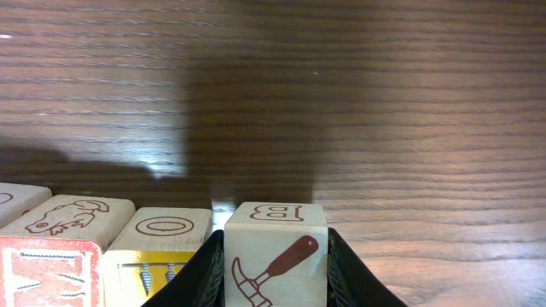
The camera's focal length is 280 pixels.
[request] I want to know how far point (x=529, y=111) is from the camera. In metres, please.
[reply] Around 0.122 metres.
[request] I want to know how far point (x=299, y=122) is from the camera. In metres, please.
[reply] Around 0.110 metres.
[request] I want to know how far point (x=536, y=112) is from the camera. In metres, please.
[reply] Around 0.122 metres.
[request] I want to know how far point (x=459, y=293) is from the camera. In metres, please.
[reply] Around 0.141 metres.
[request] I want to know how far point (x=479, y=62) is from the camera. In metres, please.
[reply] Around 0.113 metres.
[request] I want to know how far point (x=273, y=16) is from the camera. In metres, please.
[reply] Around 0.100 metres.
